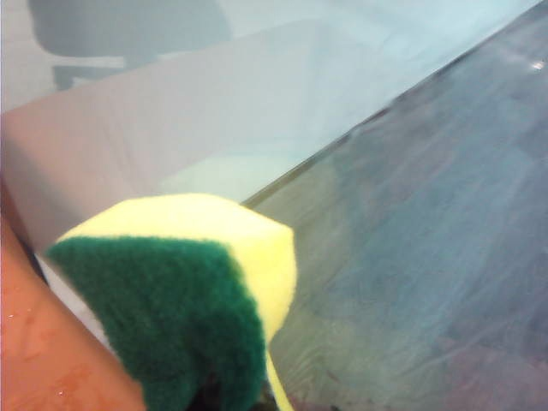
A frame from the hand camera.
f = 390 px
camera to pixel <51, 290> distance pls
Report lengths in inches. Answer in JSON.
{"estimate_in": 10.0}
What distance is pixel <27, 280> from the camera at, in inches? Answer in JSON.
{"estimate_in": 9.8}
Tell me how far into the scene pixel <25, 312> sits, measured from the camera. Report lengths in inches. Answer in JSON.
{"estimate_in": 9.1}
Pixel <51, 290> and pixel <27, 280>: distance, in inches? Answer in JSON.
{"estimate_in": 0.6}
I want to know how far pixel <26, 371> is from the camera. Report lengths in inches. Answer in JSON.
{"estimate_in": 8.3}
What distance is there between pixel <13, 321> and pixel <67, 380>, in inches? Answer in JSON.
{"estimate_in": 2.0}
